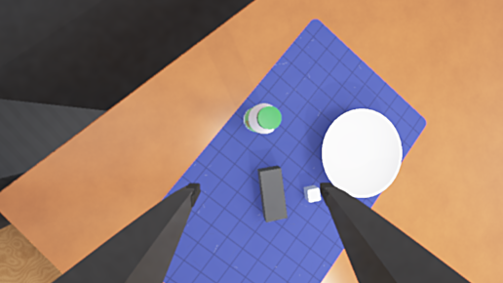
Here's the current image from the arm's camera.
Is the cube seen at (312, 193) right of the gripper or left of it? right
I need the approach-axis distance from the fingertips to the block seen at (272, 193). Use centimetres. 21.2
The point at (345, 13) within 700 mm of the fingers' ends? Yes
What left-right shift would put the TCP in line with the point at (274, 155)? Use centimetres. right by 2.6
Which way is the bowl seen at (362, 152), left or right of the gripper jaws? right
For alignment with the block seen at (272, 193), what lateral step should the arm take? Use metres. right by 0.021
